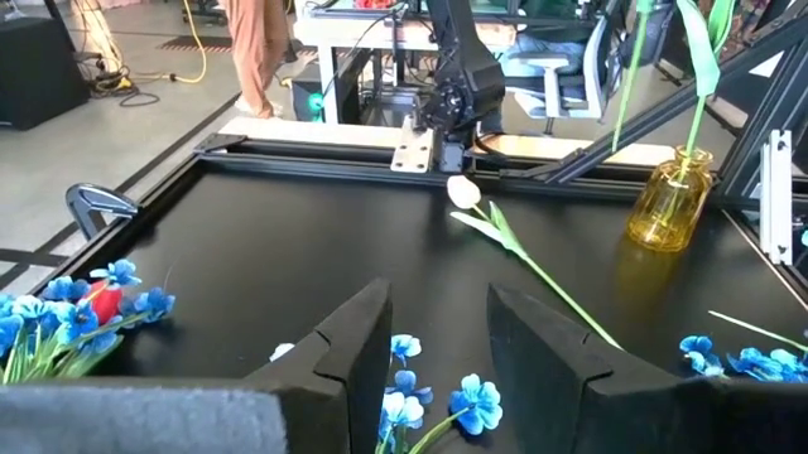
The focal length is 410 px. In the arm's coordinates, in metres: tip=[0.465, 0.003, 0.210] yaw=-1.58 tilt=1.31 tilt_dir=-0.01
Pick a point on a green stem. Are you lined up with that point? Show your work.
Green stem: pixel (442, 428)
Where the gripper would land, going straight down: below the picture
Error right in the picture: about 0.014 m
Error up in the picture: about 0.082 m
Picture right, in the arm's axes = (cos(yaw), sin(yaw)) = (cos(-1.58), sin(-1.58)) = (-0.009, -1.000)
Picture up, in the arm's axes = (-sin(yaw), cos(yaw)) = (1.000, -0.009)
Move = error right * picture right + error up * picture up = 0.014 * (-0.009, -1.000) + 0.082 * (1.000, -0.009) = (0.082, -0.015) m
Target = tip + move = (0.465, 0.003) + (0.082, -0.015) = (0.547, -0.012) m
Distance to move = sqrt(0.082^2 + (-0.015)^2) = 0.083 m
Lined up (within 0.02 m)? 0.083 >= 0.02, so no
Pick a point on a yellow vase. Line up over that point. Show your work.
Yellow vase: pixel (663, 220)
Where the gripper would land, going straight down: below the picture
Error right in the picture: about 0.268 m
Error up in the picture: about 0.292 m
Picture right, in the arm's axes = (cos(yaw), sin(yaw)) = (cos(-1.58), sin(-1.58)) = (-0.009, -1.000)
Picture up, in the arm's axes = (-sin(yaw), cos(yaw)) = (1.000, -0.009)
Move = error right * picture right + error up * picture up = 0.268 * (-0.009, -1.000) + 0.292 * (1.000, -0.009) = (0.290, -0.271) m
Target = tip + move = (0.465, 0.003) + (0.290, -0.271) = (0.755, -0.268) m
Distance to move = sqrt(0.290^2 + (-0.271)^2) = 0.397 m
Lined up before moving (within 0.02 m)? 0.397 >= 0.02, so no
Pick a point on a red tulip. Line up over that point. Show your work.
Red tulip: pixel (107, 296)
Where the gripper would land, going straight down: below the picture
Error right in the picture: about -0.266 m
Error up in the picture: about 0.171 m
Picture right, in the arm's axes = (cos(yaw), sin(yaw)) = (cos(-1.58), sin(-1.58)) = (-0.009, -1.000)
Picture up, in the arm's axes = (-sin(yaw), cos(yaw)) = (1.000, -0.009)
Move = error right * picture right + error up * picture up = -0.266 * (-0.009, -1.000) + 0.171 * (1.000, -0.009) = (0.173, 0.264) m
Target = tip + move = (0.465, 0.003) + (0.173, 0.264) = (0.638, 0.267) m
Distance to move = sqrt(0.173^2 + 0.264^2) = 0.316 m
Lined up before moving (within 0.02 m)? 0.316 >= 0.02, so no
